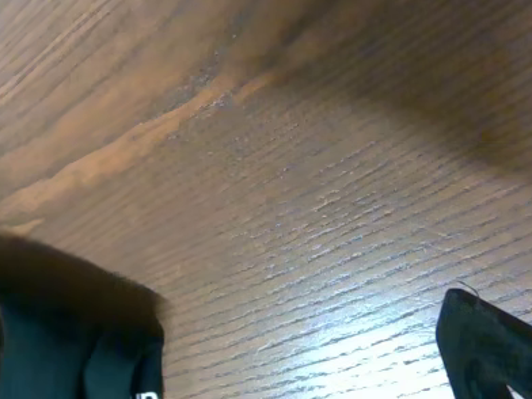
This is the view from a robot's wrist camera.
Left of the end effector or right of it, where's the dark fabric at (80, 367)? Left, as far as I can tell.
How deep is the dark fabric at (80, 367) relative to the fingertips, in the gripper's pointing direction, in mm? Around 84 millimetres forward.
